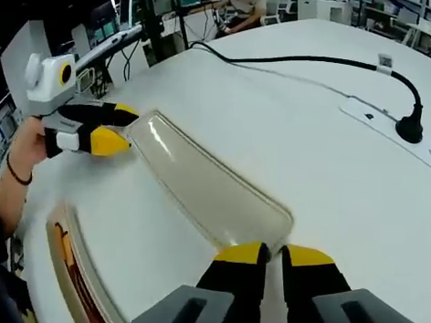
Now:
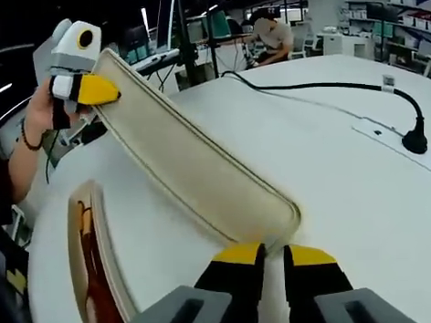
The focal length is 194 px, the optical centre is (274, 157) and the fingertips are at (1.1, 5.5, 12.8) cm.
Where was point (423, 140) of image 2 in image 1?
[419, 128]
